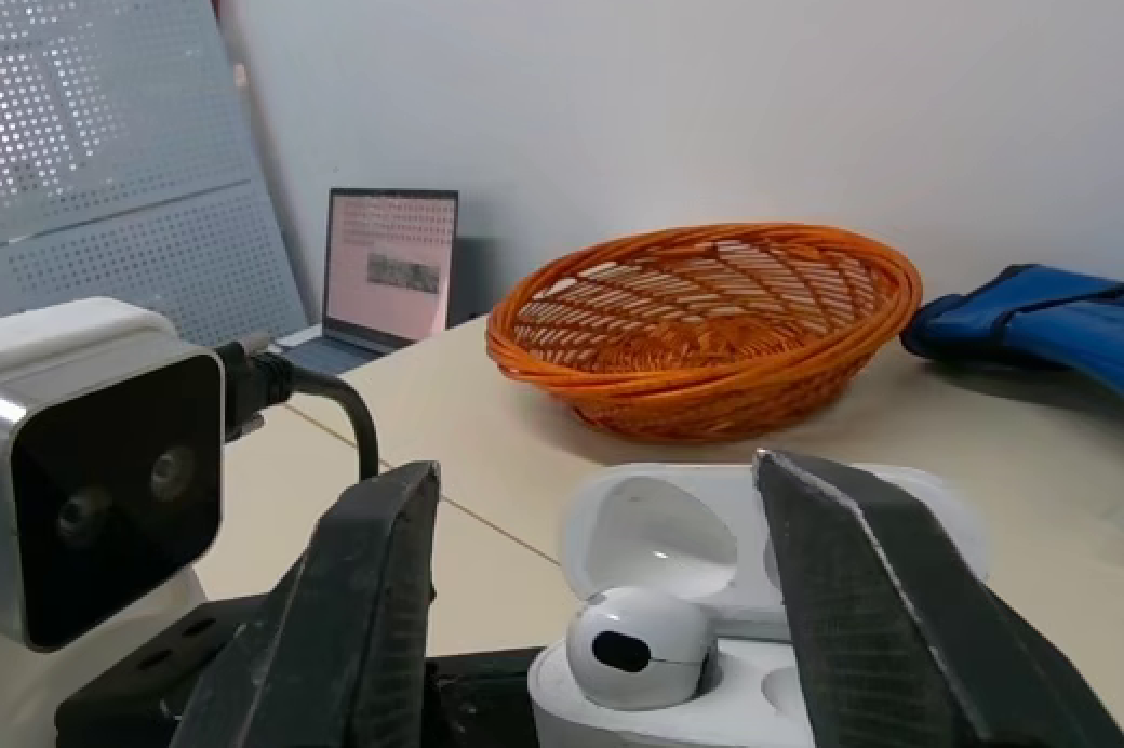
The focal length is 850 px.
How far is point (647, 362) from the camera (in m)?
0.596
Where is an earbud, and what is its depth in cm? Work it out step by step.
Position in the image: (640, 645)
Edges: (567, 648), (714, 648)
Apparent size = 714 - 567 = 147 px
Actual size: about 1.9 cm
Depth = focal length * actual size / apparent size = 850 * 1.9 / 147 = 11.0 cm
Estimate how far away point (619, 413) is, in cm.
48.0
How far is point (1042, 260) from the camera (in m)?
0.537
